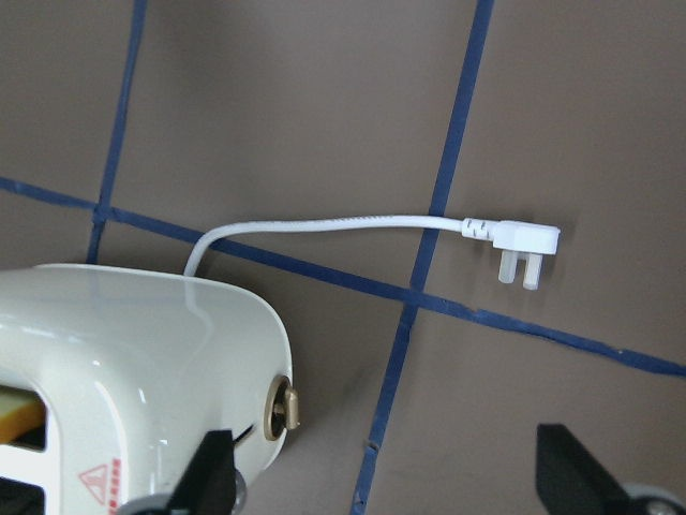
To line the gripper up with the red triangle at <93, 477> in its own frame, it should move 11.3cm left and 3.6cm down.
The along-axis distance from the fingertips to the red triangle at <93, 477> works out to 3.6cm.
